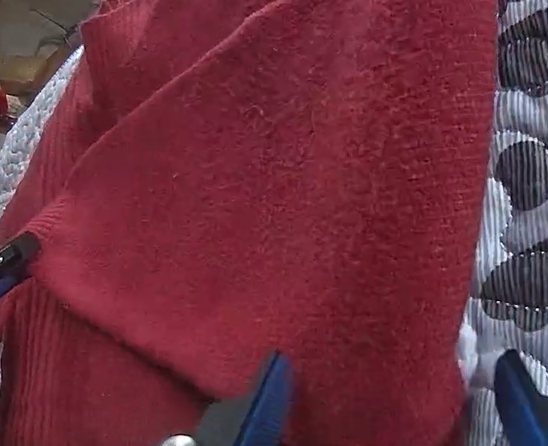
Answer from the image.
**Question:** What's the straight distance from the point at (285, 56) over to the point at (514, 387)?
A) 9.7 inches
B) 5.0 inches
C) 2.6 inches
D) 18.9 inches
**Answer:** B) 5.0 inches

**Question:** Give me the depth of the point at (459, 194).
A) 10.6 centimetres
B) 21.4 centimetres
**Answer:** A) 10.6 centimetres

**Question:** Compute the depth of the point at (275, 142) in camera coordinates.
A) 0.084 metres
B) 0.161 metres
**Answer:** B) 0.161 metres

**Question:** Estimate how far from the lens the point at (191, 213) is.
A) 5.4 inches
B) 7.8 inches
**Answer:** B) 7.8 inches

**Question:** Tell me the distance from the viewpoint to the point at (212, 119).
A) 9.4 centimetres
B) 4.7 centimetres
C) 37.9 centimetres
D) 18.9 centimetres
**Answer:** D) 18.9 centimetres

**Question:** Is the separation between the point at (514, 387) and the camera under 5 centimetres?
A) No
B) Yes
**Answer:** A) No

